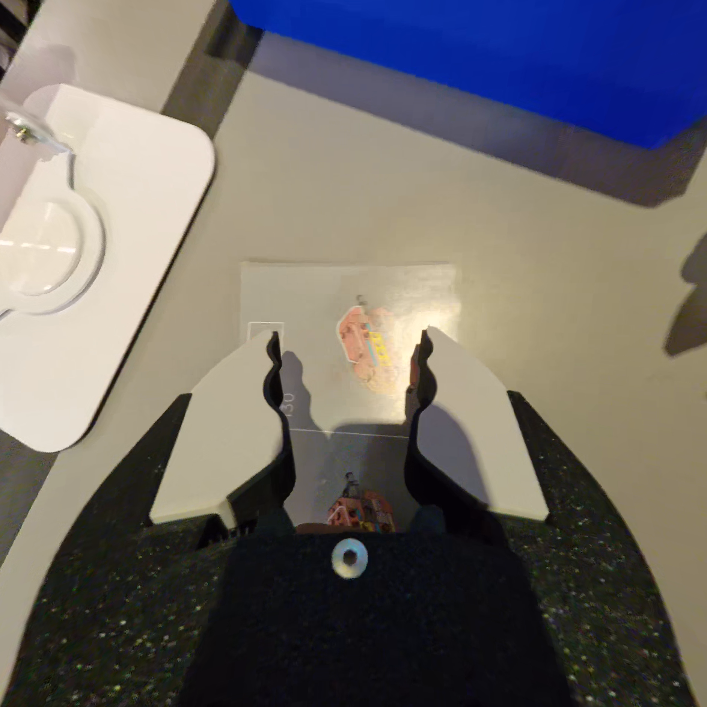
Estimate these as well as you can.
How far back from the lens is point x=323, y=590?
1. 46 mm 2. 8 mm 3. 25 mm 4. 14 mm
1
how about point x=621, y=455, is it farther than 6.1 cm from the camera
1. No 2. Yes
2
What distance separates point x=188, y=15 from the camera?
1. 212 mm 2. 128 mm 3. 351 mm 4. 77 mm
1
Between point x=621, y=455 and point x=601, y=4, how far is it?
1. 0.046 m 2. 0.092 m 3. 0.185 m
3
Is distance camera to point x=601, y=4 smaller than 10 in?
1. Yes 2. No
1
